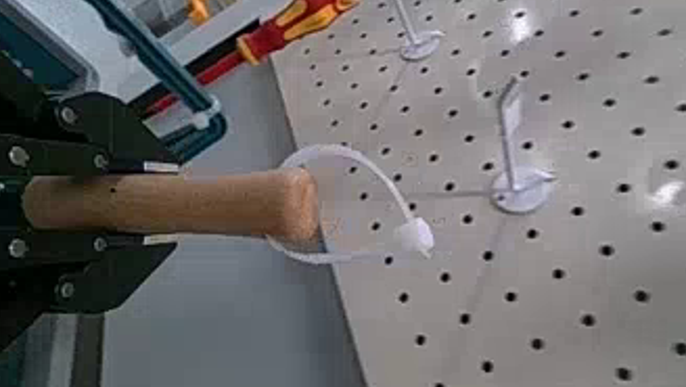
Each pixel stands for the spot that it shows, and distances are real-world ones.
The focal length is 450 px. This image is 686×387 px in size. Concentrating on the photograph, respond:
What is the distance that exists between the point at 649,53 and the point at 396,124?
177mm

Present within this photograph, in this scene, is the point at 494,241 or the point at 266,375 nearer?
the point at 494,241

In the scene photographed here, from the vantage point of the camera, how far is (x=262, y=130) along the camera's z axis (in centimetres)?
48.6

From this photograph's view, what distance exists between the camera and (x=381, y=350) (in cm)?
26.8

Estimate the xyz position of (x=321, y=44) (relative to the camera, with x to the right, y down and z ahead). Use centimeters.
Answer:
(-2.1, -14.9, 45.9)

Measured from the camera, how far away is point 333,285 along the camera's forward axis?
350 millimetres

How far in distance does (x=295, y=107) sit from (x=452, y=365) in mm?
272

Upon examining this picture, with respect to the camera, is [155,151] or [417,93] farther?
[417,93]

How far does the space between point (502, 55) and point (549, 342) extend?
22.1 cm

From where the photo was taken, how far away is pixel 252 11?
59.0 centimetres

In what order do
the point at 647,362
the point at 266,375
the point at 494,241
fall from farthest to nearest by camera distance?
the point at 266,375 > the point at 494,241 > the point at 647,362

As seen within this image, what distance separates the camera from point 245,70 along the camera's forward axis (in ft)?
1.835

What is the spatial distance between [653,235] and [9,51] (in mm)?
445

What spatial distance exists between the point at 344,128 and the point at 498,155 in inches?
5.30

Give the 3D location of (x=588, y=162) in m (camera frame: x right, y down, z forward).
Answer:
(0.151, -0.019, 0.271)

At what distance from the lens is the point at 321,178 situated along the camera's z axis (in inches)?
14.29

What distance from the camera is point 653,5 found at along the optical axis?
1.006 feet

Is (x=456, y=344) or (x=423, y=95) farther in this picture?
(x=423, y=95)

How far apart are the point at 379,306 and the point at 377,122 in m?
0.154

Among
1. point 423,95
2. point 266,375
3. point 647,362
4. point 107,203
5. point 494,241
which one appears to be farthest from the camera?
point 423,95

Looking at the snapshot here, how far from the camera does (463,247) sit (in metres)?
0.279

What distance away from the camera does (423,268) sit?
28.4 centimetres

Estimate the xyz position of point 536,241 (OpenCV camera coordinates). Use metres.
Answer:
(0.114, 0.028, 0.260)
